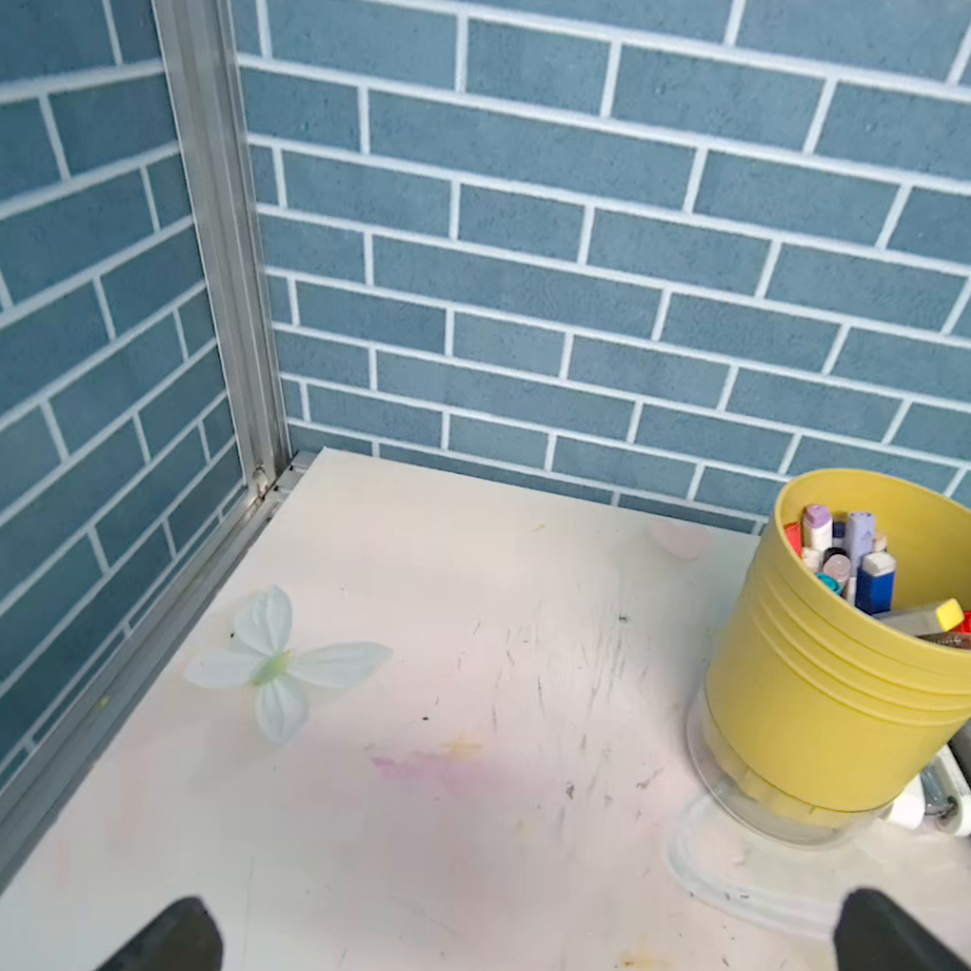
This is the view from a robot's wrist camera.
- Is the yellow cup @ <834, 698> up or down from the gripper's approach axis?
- Down.
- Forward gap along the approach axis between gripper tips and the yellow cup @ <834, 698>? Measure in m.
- 0.147 m.
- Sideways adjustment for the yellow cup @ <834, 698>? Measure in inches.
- 5.1 in right.
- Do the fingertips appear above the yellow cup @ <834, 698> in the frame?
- No.
